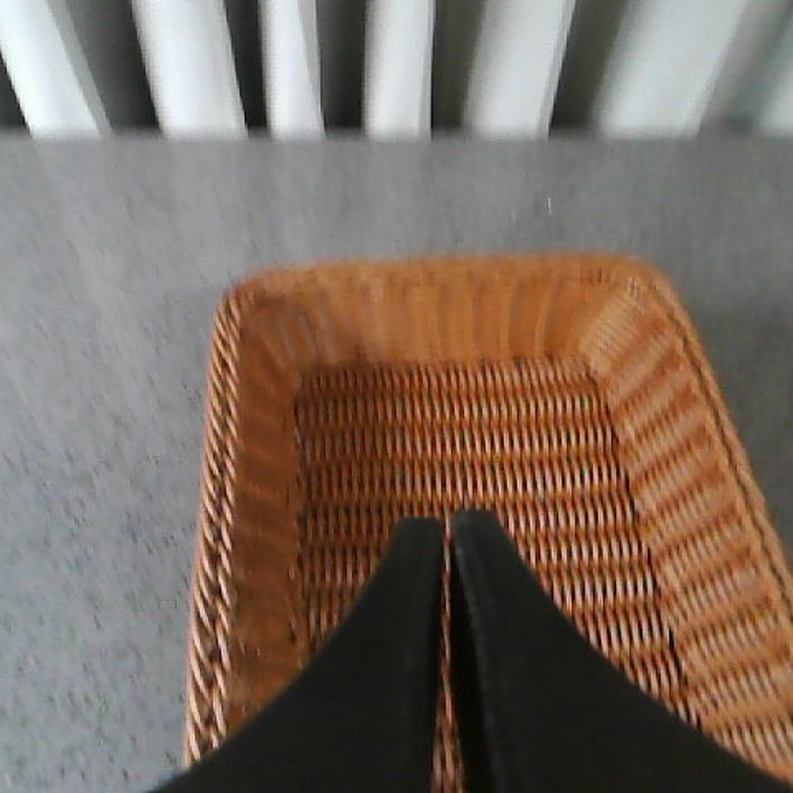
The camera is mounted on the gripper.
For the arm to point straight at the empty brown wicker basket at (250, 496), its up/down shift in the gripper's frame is 114 mm down.
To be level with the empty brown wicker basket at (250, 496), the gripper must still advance 228 mm.
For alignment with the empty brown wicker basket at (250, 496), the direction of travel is left.
